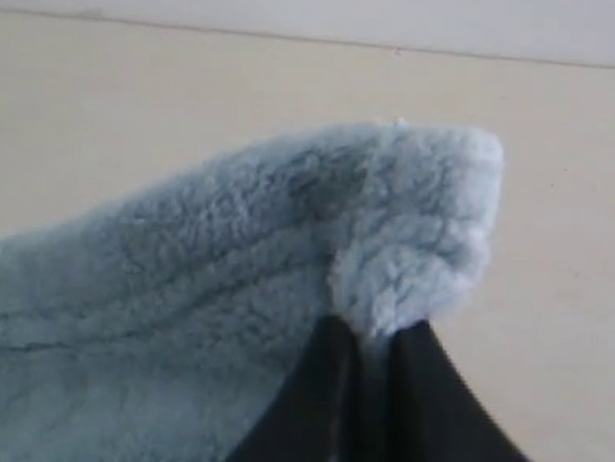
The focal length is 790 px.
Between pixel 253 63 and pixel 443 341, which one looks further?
pixel 253 63

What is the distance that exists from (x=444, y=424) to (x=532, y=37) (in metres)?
0.474

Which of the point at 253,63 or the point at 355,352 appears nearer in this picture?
the point at 355,352

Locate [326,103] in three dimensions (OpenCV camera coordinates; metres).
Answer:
(0.013, -0.087, 0.532)

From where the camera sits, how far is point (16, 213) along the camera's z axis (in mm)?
506

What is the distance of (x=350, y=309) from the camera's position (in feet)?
0.377

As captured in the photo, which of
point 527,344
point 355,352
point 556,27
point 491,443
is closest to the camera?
point 491,443

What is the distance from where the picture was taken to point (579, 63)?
0.532 metres

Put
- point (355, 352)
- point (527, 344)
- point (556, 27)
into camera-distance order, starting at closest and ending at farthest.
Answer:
point (355, 352), point (527, 344), point (556, 27)

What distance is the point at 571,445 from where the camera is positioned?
1.396ft

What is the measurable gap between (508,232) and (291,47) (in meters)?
0.204

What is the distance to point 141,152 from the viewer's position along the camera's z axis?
522 mm

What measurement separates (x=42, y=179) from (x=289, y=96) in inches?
6.55

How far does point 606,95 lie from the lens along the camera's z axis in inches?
20.56

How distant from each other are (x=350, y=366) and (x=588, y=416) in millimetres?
372

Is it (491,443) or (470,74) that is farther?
(470,74)

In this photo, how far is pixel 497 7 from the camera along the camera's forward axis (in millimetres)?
491

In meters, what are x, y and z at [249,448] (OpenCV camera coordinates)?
(-0.006, 0.022, 0.083)

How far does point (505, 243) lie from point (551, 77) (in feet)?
0.448

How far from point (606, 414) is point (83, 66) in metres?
0.405

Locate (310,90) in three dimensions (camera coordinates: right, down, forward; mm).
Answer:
(2, -97, 538)

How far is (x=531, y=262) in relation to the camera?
1.544 feet

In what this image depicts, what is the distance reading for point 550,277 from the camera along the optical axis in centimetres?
46.7
